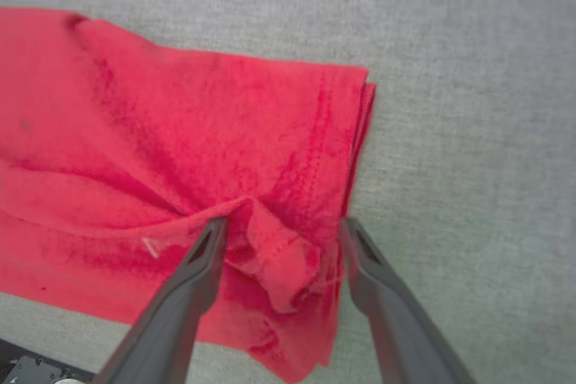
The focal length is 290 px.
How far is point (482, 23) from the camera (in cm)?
11.3
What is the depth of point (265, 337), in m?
0.120
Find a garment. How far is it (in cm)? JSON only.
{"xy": [95, 137], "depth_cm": 12.7}
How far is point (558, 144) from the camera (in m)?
0.107
